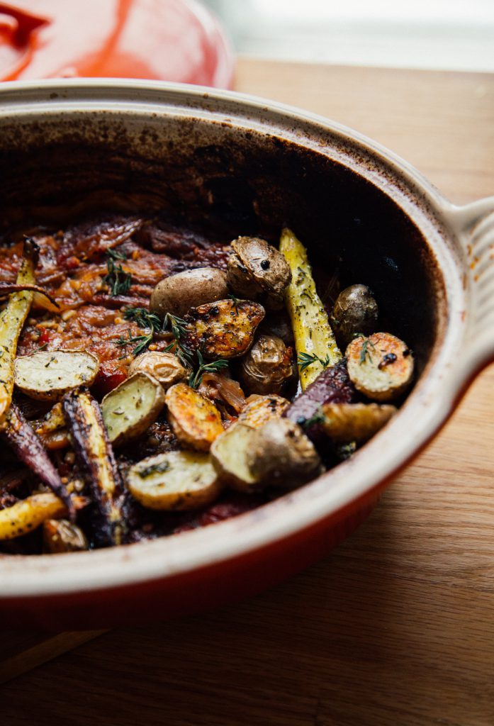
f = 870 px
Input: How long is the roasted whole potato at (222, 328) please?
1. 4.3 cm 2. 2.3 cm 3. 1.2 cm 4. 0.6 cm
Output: 1
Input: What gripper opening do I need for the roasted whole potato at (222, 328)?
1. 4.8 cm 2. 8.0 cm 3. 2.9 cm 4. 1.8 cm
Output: 3
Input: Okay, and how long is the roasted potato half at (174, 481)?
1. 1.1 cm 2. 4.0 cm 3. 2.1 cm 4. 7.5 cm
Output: 2
